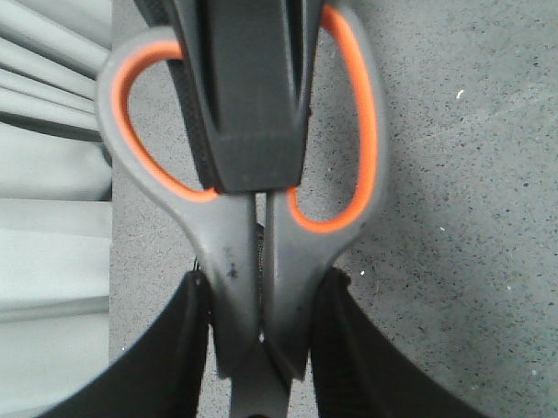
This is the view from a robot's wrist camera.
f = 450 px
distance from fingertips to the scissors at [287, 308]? 12 mm
